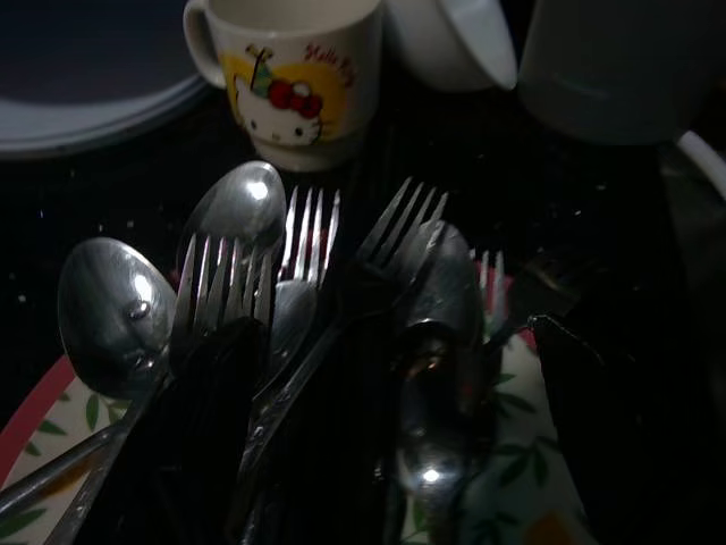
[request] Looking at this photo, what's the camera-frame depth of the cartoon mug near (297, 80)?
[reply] Approximately 206 mm.
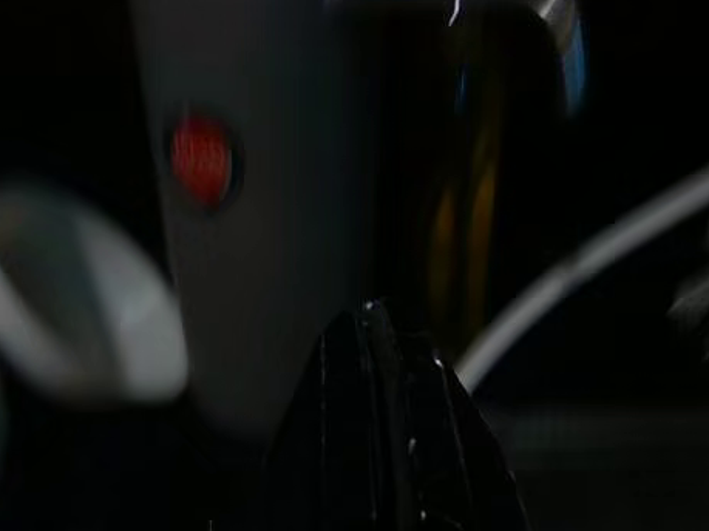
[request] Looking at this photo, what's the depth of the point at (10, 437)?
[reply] Approximately 310 mm.
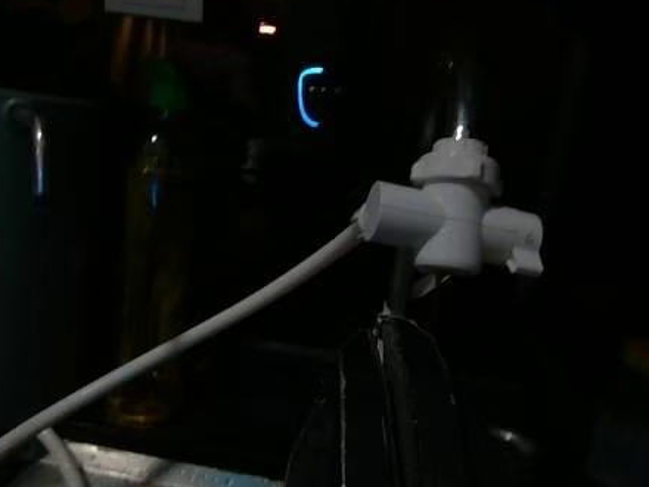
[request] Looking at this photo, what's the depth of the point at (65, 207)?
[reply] Approximately 403 mm.
